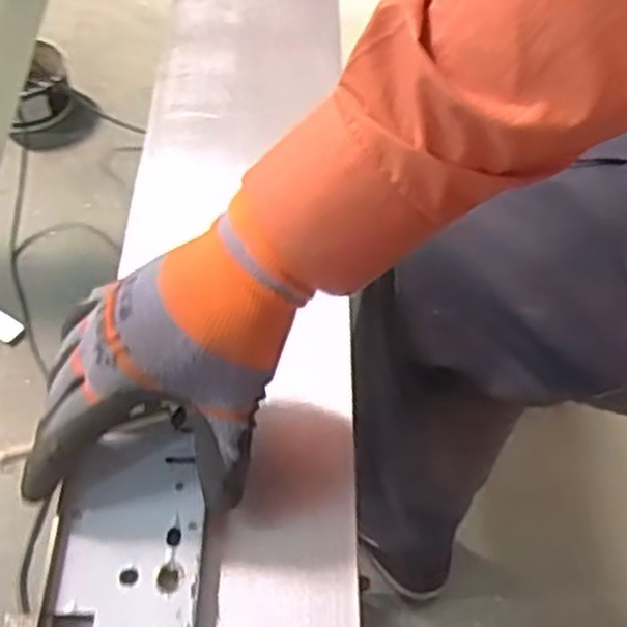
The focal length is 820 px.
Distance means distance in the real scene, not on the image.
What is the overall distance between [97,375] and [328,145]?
15.1 cm

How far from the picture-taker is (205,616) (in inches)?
15.96

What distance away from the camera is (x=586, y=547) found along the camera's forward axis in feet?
3.31

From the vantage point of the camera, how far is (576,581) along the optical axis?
0.99m

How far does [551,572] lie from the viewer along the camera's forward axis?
994 millimetres

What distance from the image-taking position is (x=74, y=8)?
1601 mm

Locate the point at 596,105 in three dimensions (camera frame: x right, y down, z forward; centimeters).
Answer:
(10.6, -7.9, 30.7)

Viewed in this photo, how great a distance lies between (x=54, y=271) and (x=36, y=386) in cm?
18.6

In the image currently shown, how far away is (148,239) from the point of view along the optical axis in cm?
59.5

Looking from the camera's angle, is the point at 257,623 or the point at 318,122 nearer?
the point at 318,122

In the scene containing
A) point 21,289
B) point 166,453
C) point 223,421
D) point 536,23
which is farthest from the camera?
point 21,289

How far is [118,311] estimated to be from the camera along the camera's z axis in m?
0.39

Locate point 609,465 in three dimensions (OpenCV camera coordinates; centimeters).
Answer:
(36.8, 18.7, 104.7)

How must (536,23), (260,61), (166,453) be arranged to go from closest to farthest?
(536,23) < (166,453) < (260,61)

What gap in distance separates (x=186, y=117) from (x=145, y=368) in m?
0.31

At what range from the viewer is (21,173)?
1376mm

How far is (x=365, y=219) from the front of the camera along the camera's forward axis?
350mm

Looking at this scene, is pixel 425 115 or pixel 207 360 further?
pixel 207 360

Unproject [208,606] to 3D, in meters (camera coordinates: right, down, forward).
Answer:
(-0.051, 0.141, 0.408)

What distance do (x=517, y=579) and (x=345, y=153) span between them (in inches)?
30.64

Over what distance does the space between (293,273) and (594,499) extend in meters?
0.79

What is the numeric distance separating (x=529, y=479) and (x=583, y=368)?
558mm

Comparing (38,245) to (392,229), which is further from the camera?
(38,245)
